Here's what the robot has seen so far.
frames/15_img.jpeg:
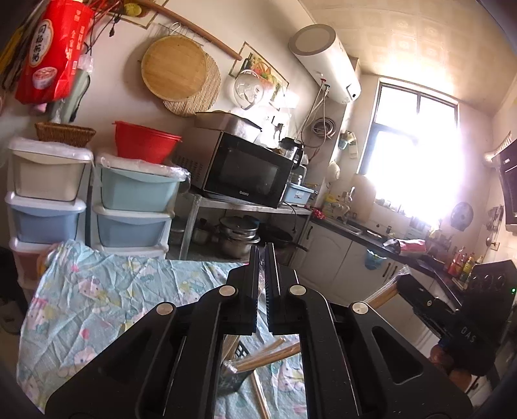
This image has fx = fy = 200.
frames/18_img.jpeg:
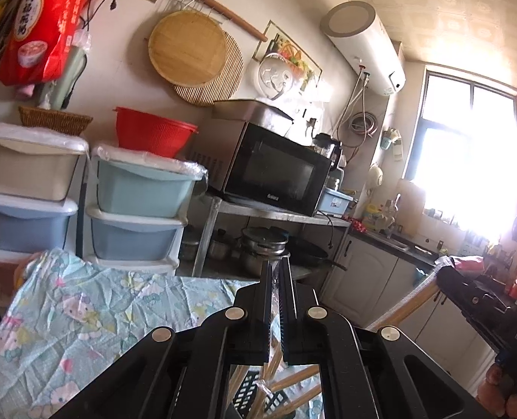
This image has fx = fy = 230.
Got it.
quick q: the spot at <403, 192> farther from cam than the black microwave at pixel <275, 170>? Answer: Yes
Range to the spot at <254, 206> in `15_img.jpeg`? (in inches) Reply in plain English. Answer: I'd say 39.8in.
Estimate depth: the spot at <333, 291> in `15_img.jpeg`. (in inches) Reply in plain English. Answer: Looks like 59.5in.
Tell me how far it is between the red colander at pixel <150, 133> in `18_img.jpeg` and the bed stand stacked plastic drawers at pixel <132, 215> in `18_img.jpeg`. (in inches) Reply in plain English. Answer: Roughly 9.1in.
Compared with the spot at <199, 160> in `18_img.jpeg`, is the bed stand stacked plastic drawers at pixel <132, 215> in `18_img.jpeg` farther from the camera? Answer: No
